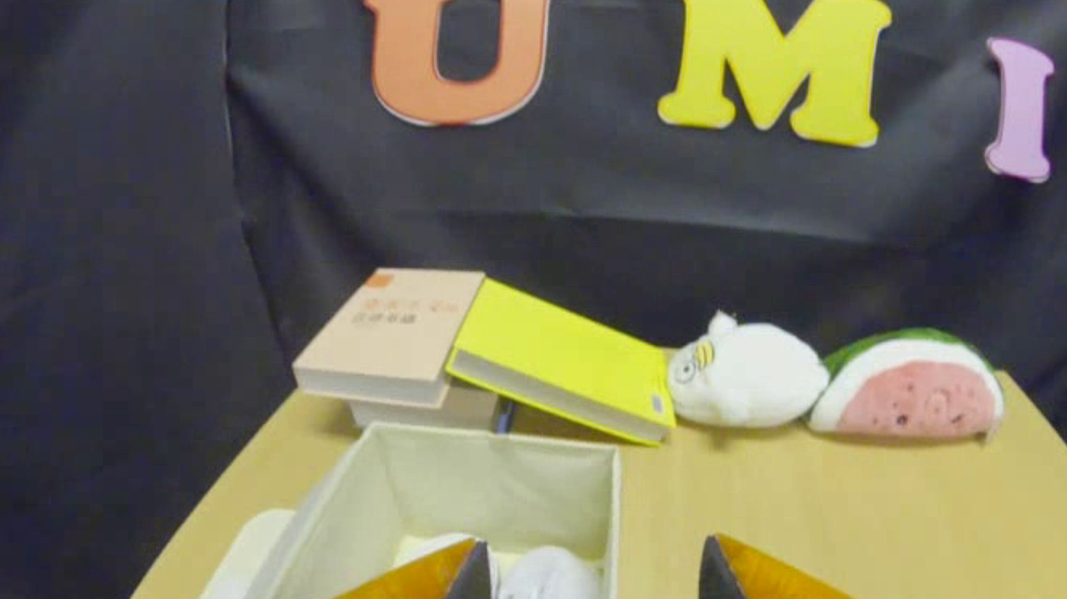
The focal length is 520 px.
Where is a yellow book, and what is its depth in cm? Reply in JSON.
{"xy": [537, 354], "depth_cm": 56.0}
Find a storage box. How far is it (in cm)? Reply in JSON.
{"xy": [423, 482], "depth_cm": 36.4}
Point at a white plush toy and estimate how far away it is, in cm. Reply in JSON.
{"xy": [744, 370], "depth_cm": 56.6}
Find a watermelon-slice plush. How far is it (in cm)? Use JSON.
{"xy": [916, 391], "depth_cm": 53.6}
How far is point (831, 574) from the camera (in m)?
0.406
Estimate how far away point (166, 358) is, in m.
0.591
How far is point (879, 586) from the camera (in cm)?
38.3
